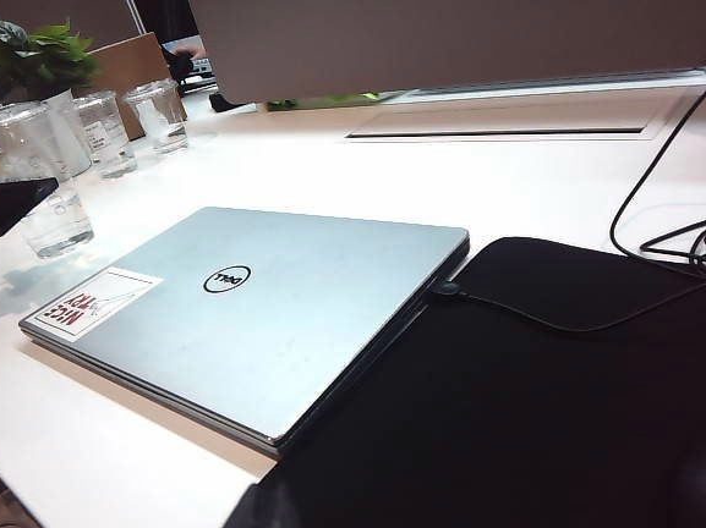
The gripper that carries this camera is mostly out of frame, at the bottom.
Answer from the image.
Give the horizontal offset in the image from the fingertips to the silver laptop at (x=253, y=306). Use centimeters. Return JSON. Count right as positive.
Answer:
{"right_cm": -4.6}
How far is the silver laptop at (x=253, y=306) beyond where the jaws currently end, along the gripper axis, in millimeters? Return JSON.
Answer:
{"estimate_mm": 274}
